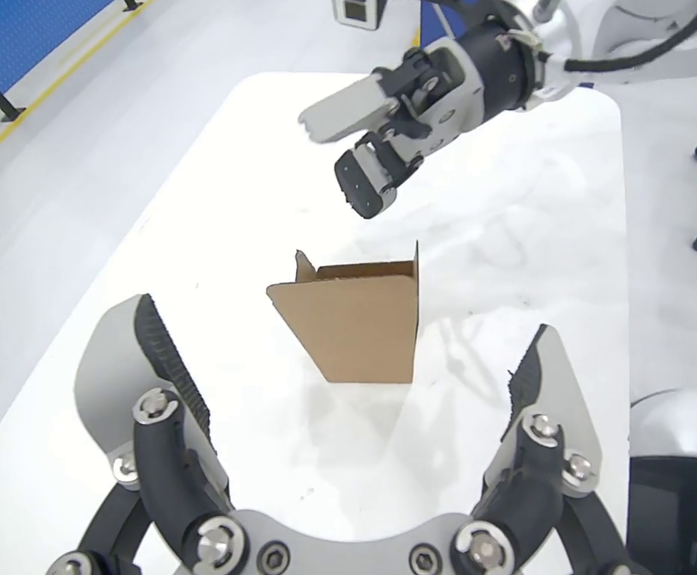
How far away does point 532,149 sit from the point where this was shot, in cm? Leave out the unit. 45.7
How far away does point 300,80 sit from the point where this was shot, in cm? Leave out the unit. 61.6
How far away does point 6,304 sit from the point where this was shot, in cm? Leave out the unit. 137.5
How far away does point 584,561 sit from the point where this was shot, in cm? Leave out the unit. 6.8
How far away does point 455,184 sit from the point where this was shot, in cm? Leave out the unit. 44.4
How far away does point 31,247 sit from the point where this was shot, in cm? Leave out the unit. 153.0
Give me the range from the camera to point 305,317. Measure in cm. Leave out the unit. 24.3
